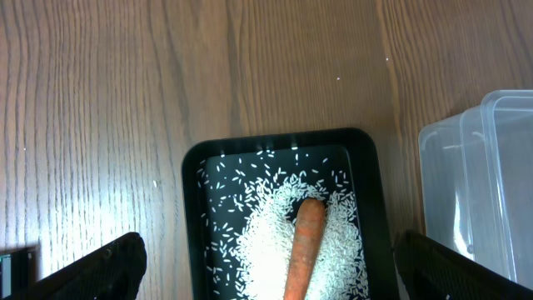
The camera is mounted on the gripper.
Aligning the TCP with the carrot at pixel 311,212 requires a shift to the right.
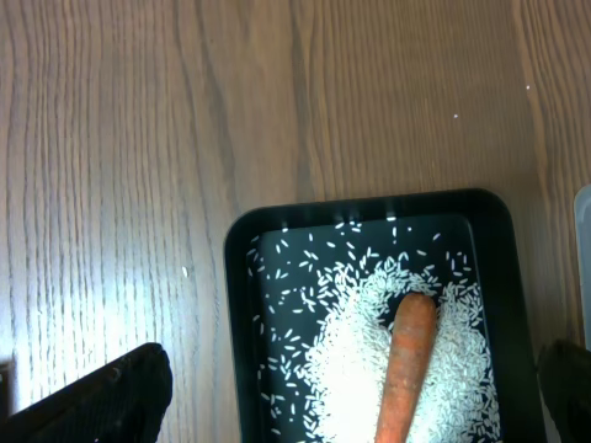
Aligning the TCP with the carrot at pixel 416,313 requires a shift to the right.
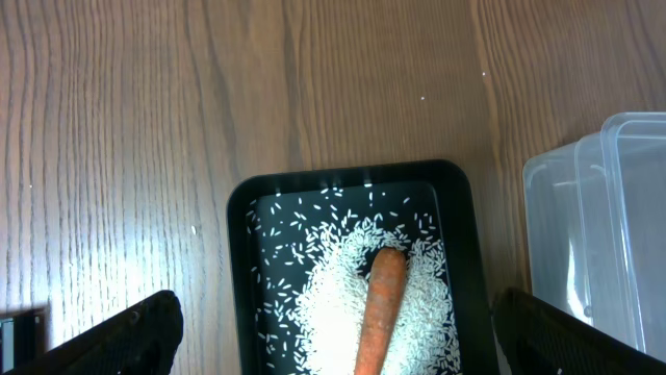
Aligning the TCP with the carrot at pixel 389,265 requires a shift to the right.
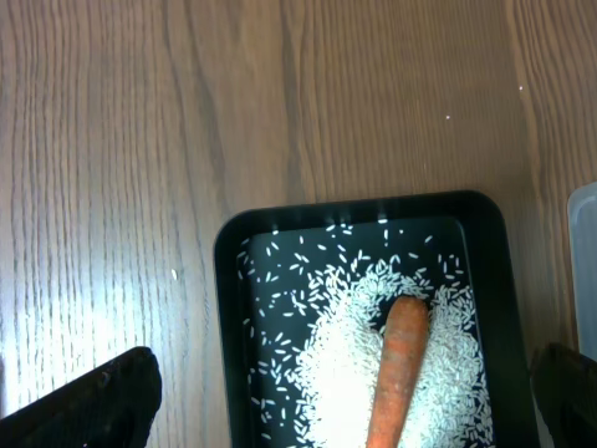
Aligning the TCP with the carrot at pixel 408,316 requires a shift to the right.
